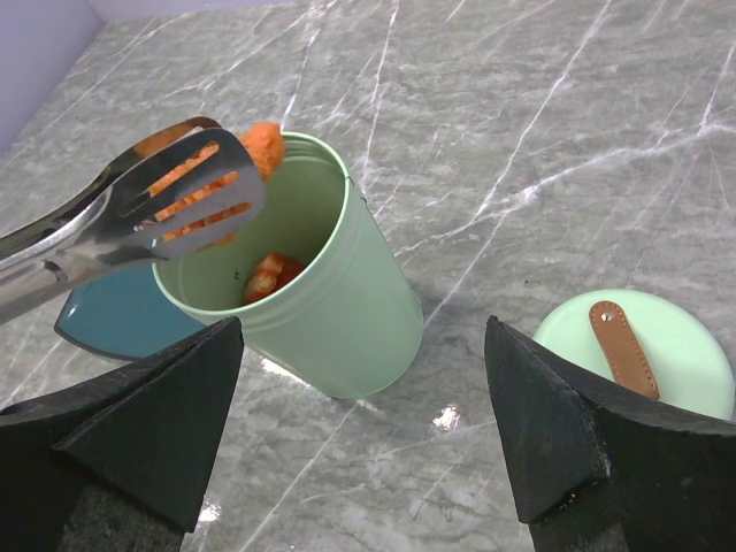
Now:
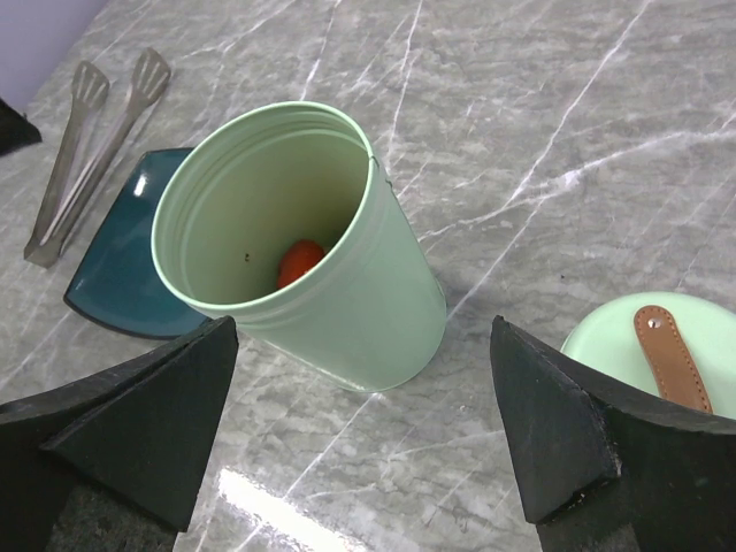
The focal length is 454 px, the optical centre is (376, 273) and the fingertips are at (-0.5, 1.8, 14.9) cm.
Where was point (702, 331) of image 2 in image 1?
[648, 322]
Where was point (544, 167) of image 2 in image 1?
[505, 184]
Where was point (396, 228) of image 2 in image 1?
[372, 241]
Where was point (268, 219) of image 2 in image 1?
[254, 238]
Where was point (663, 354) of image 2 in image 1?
[615, 344]
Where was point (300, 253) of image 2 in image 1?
[284, 269]
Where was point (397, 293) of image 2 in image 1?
[376, 299]
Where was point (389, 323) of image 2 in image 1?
[370, 328]
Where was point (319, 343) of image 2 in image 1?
[307, 346]
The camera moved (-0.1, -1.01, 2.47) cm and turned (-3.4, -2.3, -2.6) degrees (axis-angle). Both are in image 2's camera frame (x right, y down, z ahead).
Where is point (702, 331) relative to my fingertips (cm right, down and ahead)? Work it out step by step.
Same point in image 1: (648, 322)
Lens distortion: small
Corrected for the turn = (648, 322) rotated by (3.4, 2.3, 2.6) degrees = (670, 309)
Disparity in x = 670 - 702 = -32 px
Pixels from centre = 670 - 376 = 294 px
Depth = (focal length * move right - pixels from centre * move ahead) / disparity = (454 * (-0.1) - 294 * 2.47) / (-32) = (-45.4 - 726.18) / (-32) = -771.58 / (-32) = 24.1 cm
Right of the camera ~ 17.5 cm
Down from the camera ~ 3.1 cm
Offset = (right, down, depth) - fingertips = (17.5, 3.1, 24.1) - (-0.5, 1.8, 14.9) = (18.0, 1.3, 9.2) cm
Between the fingers? no
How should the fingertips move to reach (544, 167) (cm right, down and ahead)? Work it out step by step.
Same point in image 1: (505, 184)
Lens distortion: small
Corrected for the turn = (505, 184) rotated by (3.4, 2.3, 2.6) degrees = (531, 161)
Disparity in x = 531 - 544 = -13 px
Pixels from centre = 531 - 376 = 155 px
Depth = (focal length * move right - pixels from centre * move ahead) / disparity = (454 * (-0.1) - 155 * 2.47) / (-13) = (-45.4 - 382.85) / (-13) = -428.25 / (-13) = 32.9 cm
Right of the camera = (x - centre x) * depth / focal length = (544 - 376) * 32.9 / 454 = 12.2 cm
Down from the camera = (y - centre y) * depth / focal length = (167 - 273) * 32.9 / 454 = -7.7 cm
Offset = (right, down, depth) - fingertips = (12.2, -7.7, 32.9) - (-0.5, 1.8, 14.9) = (12.7, -9.5, 18.0) cm
Between the fingers? no
